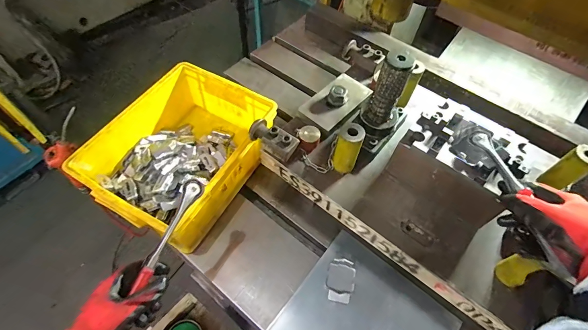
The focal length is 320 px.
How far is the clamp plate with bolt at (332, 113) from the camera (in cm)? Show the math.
Edge pixels: (305, 123), (355, 80)
Actual size ≈ 13.1 cm
Apparent size = √((355 − 305)² + (123 − 80)²) = 66 px
Distance = focal length × actual size ÷ apparent size = 320 × 13.1 ÷ 66 = 63.5 cm
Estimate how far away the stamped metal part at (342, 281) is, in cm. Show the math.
Edge pixels: (345, 258), (335, 302)
Actual size ≈ 8.4 cm
Apparent size = √((345 − 335)² + (302 − 258)²) = 45 px
Distance = focal length × actual size ÷ apparent size = 320 × 8.4 ÷ 45 = 59.7 cm
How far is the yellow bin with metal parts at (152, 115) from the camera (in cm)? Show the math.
Edge pixels: (227, 79), (123, 219)
Actual size ≈ 36.6 cm
Apparent size = √((227 − 123)² + (219 − 79)²) = 174 px
Distance = focal length × actual size ÷ apparent size = 320 × 36.6 ÷ 174 = 67.3 cm
